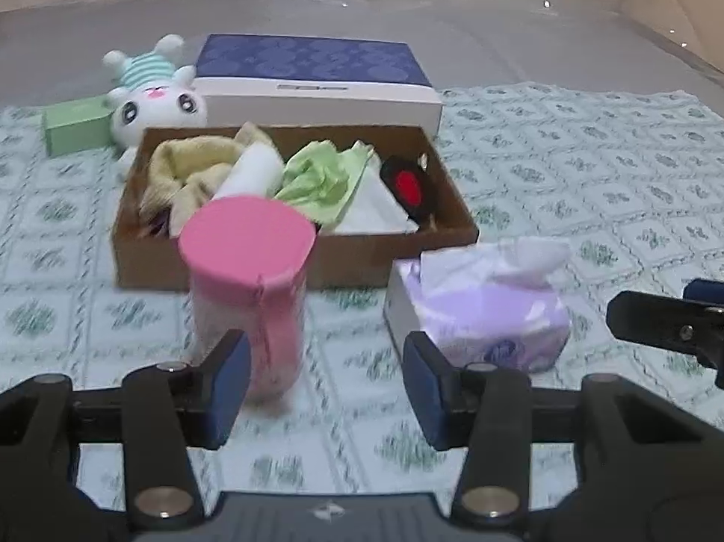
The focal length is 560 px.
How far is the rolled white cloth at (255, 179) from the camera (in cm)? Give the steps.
Actual span ≈ 5.0 cm
Opposite edges: (234, 165), (275, 192)
Span in the image = √((275 − 234)² + (192 − 165)²) = 49 px
Depth = focal length × actual span ÷ span in the image = 560 × 5.0 ÷ 49 = 57.1 cm
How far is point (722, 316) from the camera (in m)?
0.147
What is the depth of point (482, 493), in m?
0.062
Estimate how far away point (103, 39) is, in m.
1.044
